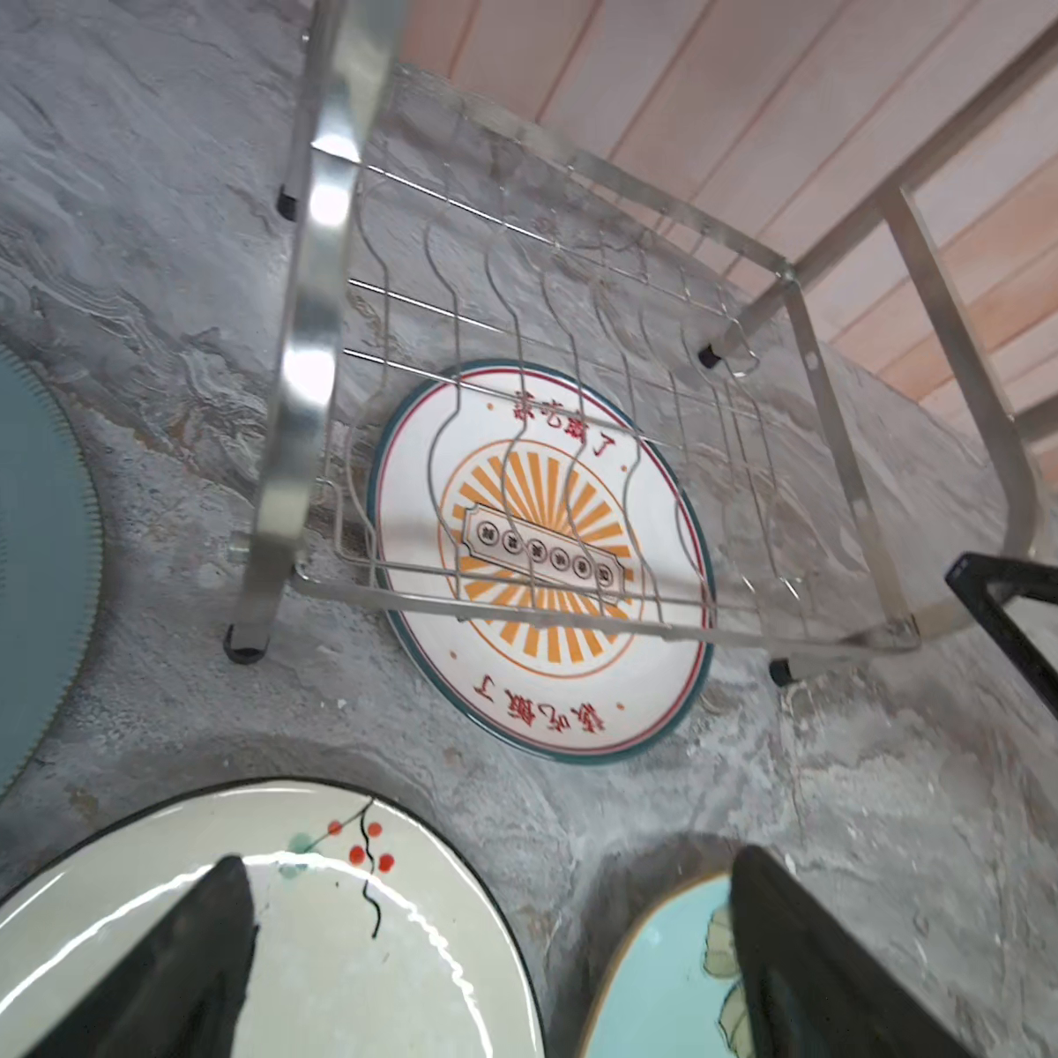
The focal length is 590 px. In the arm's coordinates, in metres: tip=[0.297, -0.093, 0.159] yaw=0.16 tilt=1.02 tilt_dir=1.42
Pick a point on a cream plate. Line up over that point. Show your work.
Cream plate: at (301, 915)
Spot straight below the gripper: (311, 873)
Offset right in the image ≈ -0.001 m
Offset up in the image ≈ -0.012 m
Image right, in the arm's axes = (cos(yaw), sin(yaw)) = (cos(0.16), sin(0.16)) = (0.987, 0.159)
Image up, in the arm's axes = (-sin(yaw), cos(yaw)) = (-0.159, 0.987)
Move = offset right × image right + offset up × image up = -0.001 × (0.987, 0.159) + (-0.012) × (-0.159, 0.987) = (0.001, -0.012) m
Target = tip + move = (0.297, -0.093) + (0.001, -0.012) = (0.298, -0.105) m
Distance to move = √(0.001² + (-0.012)²) = 0.012 m
Lined up before the move (within 0.02 m)? 0.012 < 0.02, so yes
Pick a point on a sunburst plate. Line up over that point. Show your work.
Sunburst plate: at (540, 556)
Spot straight below the gripper: (311, 873)
Offset right in the image ≈ 0.100 m
Offset up in the image ≈ 0.137 m
Image right, in the arm's axes = (cos(yaw), sin(yaw)) = (cos(0.16), sin(0.16)) = (0.987, 0.159)
Image up, in the arm's axes = (-sin(yaw), cos(yaw)) = (-0.159, 0.987)
Move = offset right × image right + offset up × image up = 0.100 × (0.987, 0.159) + 0.137 × (-0.159, 0.987) = (0.077, 0.151) m
Target = tip + move = (0.297, -0.093) + (0.077, 0.151) = (0.374, 0.058) m
Distance to move = √(0.077² + 0.151²) = 0.169 m
Lined up before the move (within 0.02 m)? 0.169 ≥ 0.02, so no
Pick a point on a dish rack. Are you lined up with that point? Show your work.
Dish rack: at (301, 365)
Spot straight below the gripper: (311, 873)
Offset right in the image ≈ -0.041 m
Offset up in the image ≈ 0.091 m
Image right, in the arm's axes = (cos(yaw), sin(yaw)) = (cos(0.16), sin(0.16)) = (0.987, 0.159)
Image up, in the arm's axes = (-sin(yaw), cos(yaw)) = (-0.159, 0.987)
Move = offset right × image right + offset up × image up = -0.041 × (0.987, 0.159) + 0.091 × (-0.159, 0.987) = (-0.055, 0.083) m
Target = tip + move = (0.297, -0.093) + (-0.055, 0.083) = (0.242, -0.010) m
Distance to move = √((-0.055)² + 0.083²) = 0.100 m
Lined up (within 0.02 m)? 0.100 ≥ 0.02, so no
